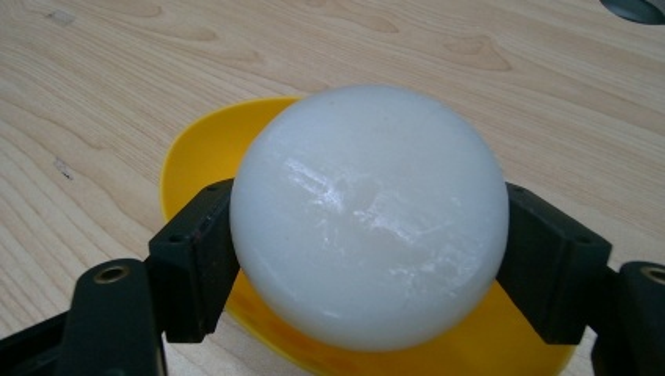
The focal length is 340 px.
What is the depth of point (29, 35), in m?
0.228
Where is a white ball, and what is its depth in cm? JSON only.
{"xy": [370, 196], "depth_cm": 7.1}
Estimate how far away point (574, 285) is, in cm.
6.6
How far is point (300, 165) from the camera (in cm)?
7.5
